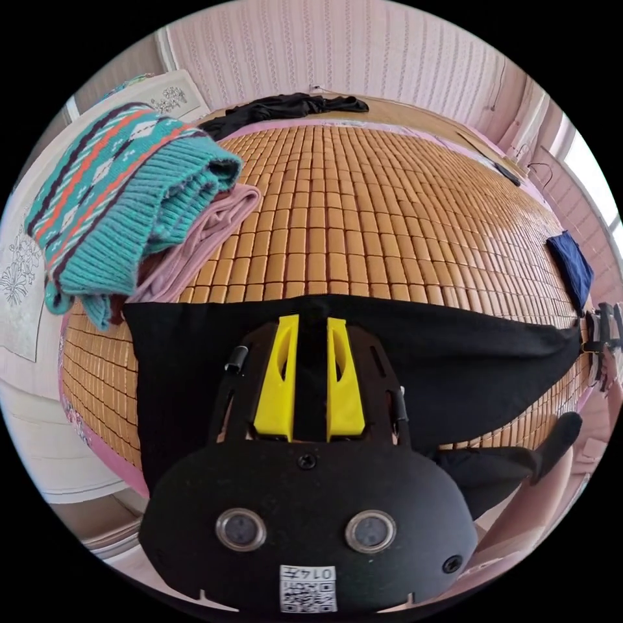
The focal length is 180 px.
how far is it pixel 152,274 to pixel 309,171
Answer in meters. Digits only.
0.360
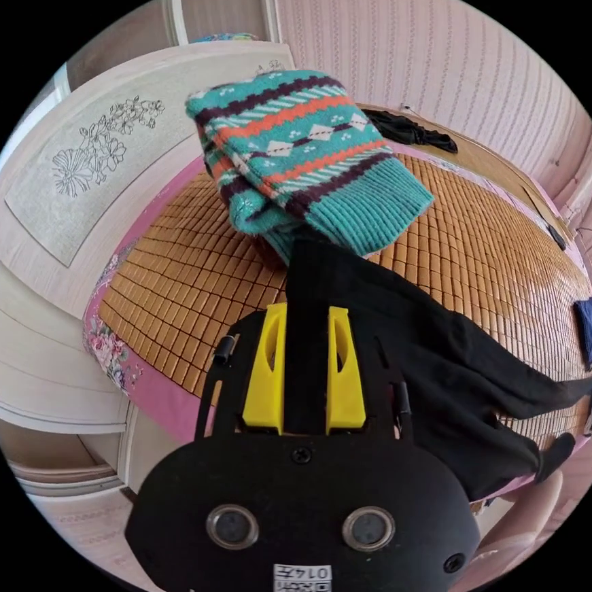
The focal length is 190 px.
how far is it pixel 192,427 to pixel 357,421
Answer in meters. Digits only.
0.359
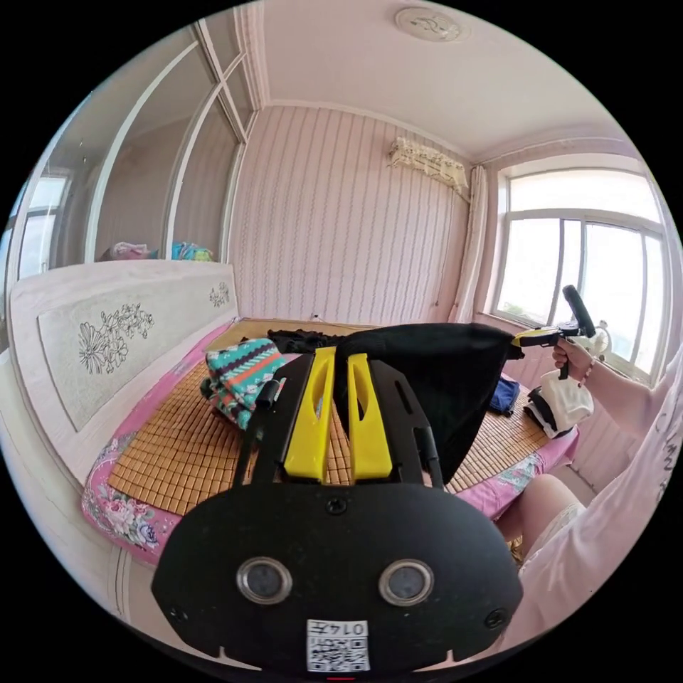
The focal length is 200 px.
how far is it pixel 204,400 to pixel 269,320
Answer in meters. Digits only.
1.600
